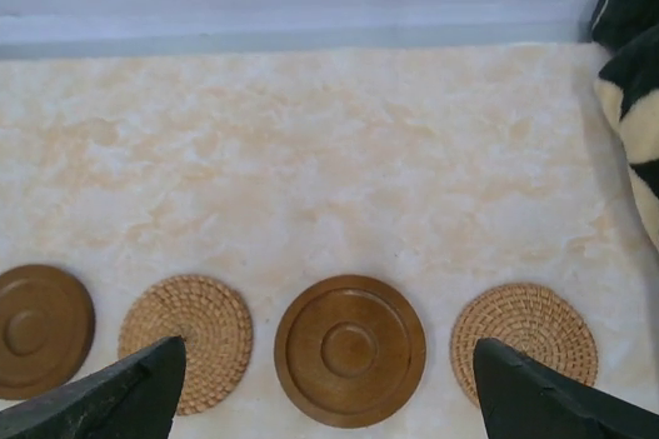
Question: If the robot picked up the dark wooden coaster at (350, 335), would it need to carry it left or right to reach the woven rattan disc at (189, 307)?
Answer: Left

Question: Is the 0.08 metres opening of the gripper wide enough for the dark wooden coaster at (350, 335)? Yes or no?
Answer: No

